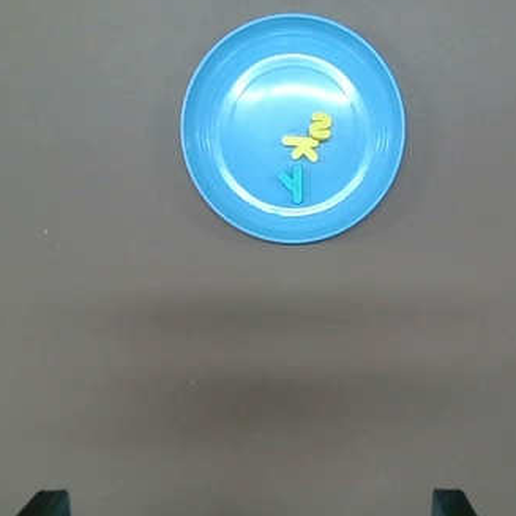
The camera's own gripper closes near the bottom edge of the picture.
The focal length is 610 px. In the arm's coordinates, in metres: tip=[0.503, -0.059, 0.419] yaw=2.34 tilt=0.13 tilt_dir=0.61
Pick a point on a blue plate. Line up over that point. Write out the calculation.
Blue plate: pixel (240, 180)
Spot straight below the gripper: (289, 241)
Error right in the image ~ -0.043 m
Error up in the image ~ 0.059 m
Image right, in the arm's axes = (cos(yaw), sin(yaw)) = (cos(2.34), sin(2.34)) = (-0.696, 0.718)
Image up, in the arm's axes = (-sin(yaw), cos(yaw)) = (-0.718, -0.696)
Move = error right * image right + error up * image up = -0.043 * (-0.696, 0.718) + 0.059 * (-0.718, -0.696) = (-0.012, -0.072) m
Goal = tip + move = (0.503, -0.059) + (-0.012, -0.072) = (0.491, -0.131) m
Distance to move = sqrt((-0.012)**2 + (-0.072)**2) = 0.073 m
Lined up to begin with (within 0.02 m)? 0.073 >= 0.02, so no
